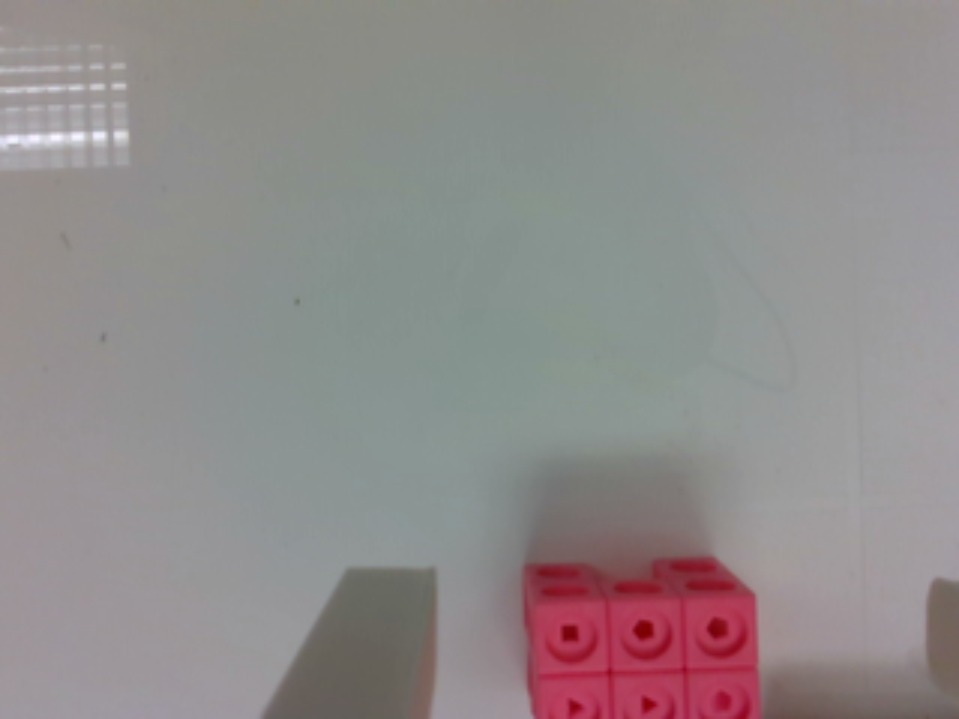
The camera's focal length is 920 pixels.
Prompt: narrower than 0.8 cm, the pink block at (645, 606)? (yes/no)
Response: no

